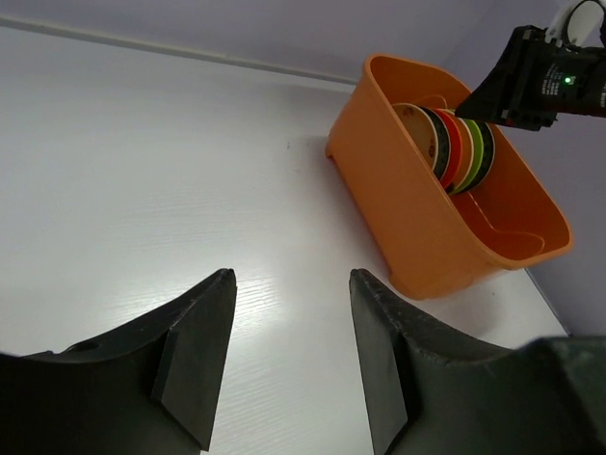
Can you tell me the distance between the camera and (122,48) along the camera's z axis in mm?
570

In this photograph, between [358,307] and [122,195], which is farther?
[122,195]

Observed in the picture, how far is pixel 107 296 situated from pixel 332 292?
0.875 ft

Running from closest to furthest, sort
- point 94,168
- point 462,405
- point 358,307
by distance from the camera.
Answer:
point 462,405, point 358,307, point 94,168

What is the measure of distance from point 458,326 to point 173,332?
1.886 ft

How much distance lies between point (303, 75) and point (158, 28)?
29.0cm

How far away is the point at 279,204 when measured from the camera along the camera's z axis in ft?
1.777

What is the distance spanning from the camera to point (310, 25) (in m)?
0.715

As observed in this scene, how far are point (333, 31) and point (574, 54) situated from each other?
1.590 feet

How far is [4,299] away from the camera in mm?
331

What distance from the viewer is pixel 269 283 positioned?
1.518 ft

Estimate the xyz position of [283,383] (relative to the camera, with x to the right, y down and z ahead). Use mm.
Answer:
(-21, 168, 402)

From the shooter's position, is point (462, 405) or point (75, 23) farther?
point (75, 23)

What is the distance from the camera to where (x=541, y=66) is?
0.385m

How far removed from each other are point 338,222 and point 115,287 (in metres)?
0.323

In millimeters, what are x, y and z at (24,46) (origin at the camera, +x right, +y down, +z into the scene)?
(-361, -234, 491)

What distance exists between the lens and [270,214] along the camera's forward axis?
525 mm

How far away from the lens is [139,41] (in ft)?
2.028

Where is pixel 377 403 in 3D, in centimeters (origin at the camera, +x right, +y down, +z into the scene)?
(2.0, 4.6, 9.8)

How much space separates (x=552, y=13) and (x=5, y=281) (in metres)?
0.972

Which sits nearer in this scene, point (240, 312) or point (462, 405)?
point (462, 405)

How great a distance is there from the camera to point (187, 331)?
91mm

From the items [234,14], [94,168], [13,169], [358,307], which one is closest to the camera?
[358,307]
